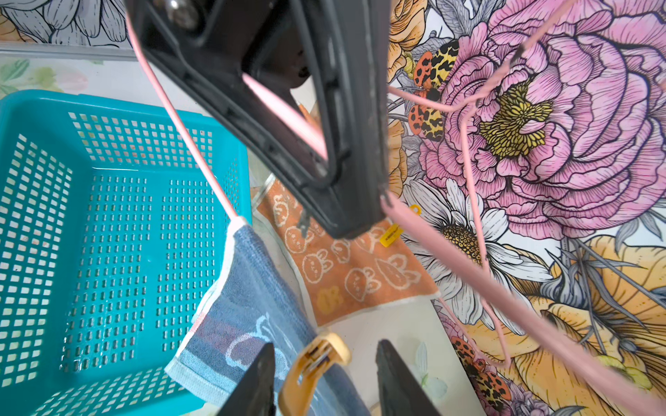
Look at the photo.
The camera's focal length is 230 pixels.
### Estimate the distance from the camera to the point at (160, 374). Use centimetres. No need to be exact.
The point at (160, 374) sits about 29 cm away.

### Estimate the distance from the camera to the point at (256, 131). Use centimetres. No need to be exact.
The point at (256, 131) sits about 7 cm away.

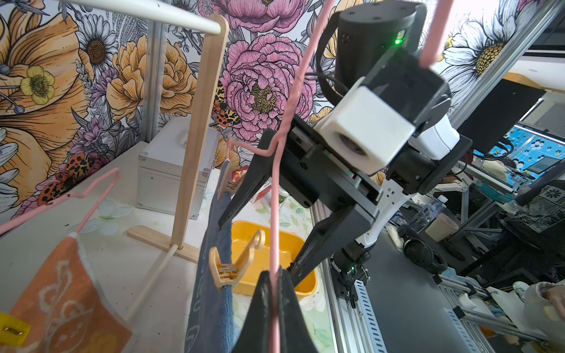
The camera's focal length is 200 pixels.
### Estimate the distance from the camera to the point at (59, 100). Use centimetres. No need to be exact.
The point at (59, 100) sits about 41 cm away.

### Estimate the distance from the camera to the point at (339, 275). Use centimetres. No need to be exact.
The point at (339, 275) sits about 61 cm away.

